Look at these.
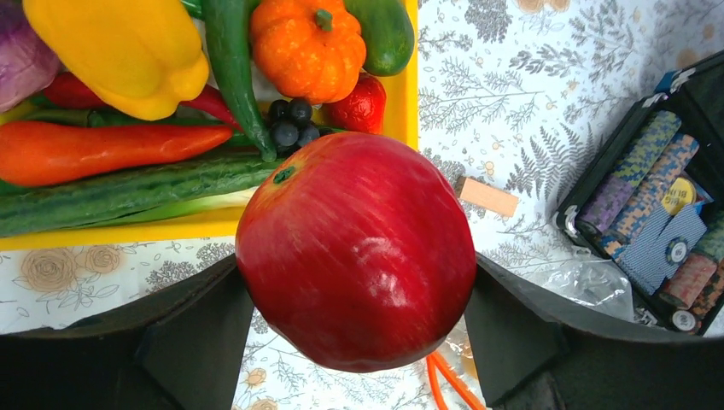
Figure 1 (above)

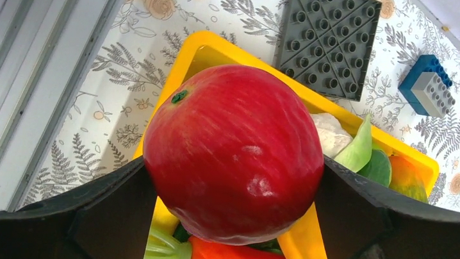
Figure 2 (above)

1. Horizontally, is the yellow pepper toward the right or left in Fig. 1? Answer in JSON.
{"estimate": "left"}
